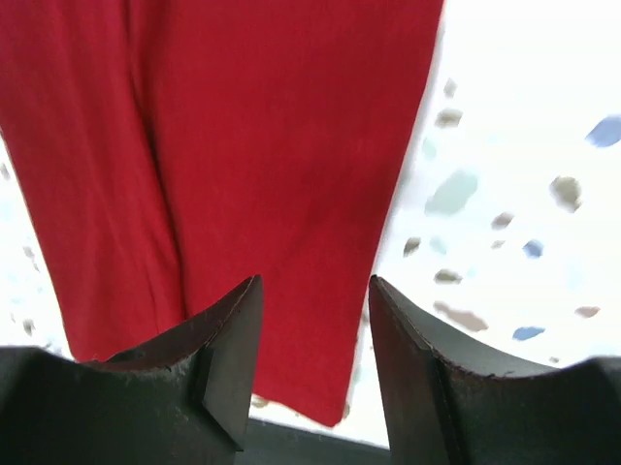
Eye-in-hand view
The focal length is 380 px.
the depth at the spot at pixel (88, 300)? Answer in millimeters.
274

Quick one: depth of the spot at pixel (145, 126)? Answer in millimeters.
203

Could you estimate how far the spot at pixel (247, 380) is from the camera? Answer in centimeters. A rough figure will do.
12

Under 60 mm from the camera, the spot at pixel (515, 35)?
No.

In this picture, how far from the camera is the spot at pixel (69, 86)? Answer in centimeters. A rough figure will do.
20

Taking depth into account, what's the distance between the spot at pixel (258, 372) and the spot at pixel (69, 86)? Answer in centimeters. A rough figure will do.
21

